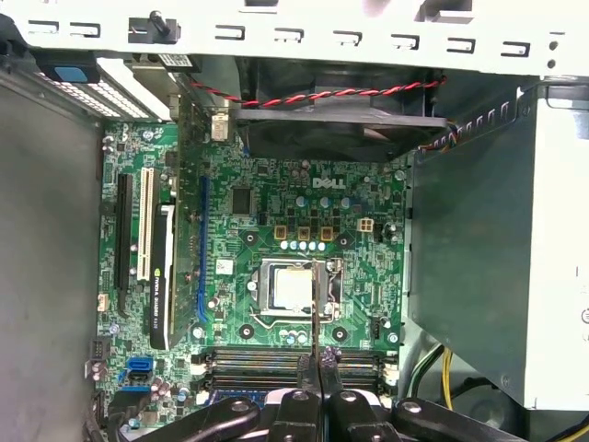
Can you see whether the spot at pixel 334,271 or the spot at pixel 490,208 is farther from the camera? the spot at pixel 334,271
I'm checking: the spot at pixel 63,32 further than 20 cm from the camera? no
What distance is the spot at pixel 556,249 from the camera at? around 15.4 cm
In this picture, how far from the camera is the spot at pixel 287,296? around 28.7 cm
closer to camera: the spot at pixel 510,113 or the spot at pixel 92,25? the spot at pixel 92,25
